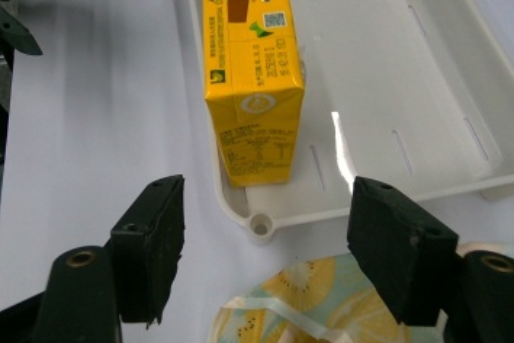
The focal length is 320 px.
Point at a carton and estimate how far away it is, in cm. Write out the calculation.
Position in the image: (253, 93)
Edges: (205, 94), (304, 91)
Span in the image = √((304 − 205)² + (94 − 91)²) = 99 px
Real span ≈ 4.0 cm
Distance from the camera = focal length × real span / span in the image = 320 × 4.0 / 99 = 12.9 cm
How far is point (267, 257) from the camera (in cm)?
21.0
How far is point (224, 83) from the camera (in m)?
0.129
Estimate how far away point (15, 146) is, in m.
0.254
